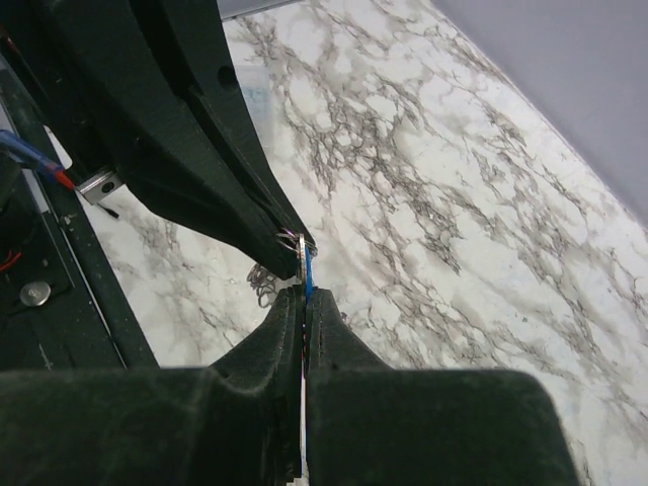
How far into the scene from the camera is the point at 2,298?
429 mm

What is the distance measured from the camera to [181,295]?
18.36 inches

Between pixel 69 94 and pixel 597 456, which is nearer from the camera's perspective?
pixel 69 94

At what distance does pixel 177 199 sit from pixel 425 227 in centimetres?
43.3

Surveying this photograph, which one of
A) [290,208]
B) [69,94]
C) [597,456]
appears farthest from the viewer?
[597,456]

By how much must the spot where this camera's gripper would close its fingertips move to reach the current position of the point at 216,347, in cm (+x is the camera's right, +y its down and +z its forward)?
(-12.0, 9.6, 30.0)

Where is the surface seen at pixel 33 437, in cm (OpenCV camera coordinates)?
(-2.3, 1.5, 3.1)

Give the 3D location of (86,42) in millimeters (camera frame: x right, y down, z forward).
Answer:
(-67, -57, 110)

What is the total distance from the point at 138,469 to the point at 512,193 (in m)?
0.66

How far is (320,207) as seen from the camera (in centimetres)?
54.2

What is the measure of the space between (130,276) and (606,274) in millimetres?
650

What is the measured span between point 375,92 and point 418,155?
13.2cm

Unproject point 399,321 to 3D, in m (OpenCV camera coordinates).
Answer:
(0.090, 0.094, 0.495)

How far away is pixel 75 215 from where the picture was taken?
1.603ft

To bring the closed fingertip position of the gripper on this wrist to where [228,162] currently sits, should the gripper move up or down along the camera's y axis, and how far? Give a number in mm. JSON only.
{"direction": "up", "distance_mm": 52}

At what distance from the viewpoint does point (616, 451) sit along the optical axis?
0.47m

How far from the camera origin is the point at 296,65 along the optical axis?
64.1cm

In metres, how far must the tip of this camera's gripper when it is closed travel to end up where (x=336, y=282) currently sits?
0.35

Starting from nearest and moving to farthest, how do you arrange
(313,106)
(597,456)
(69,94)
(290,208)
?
(69,94) < (290,208) < (597,456) < (313,106)

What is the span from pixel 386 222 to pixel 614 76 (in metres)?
0.41

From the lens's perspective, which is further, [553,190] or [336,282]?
[553,190]

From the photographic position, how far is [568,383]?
49.7 cm

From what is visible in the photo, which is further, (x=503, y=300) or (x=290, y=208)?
(x=503, y=300)

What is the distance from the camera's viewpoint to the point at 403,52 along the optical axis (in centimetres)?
69.3

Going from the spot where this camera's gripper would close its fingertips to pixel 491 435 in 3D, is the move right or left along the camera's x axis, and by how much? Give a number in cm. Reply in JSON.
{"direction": "right", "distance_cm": 1.9}

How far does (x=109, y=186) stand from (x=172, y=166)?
0.186 ft

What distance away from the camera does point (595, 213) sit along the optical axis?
0.62 metres
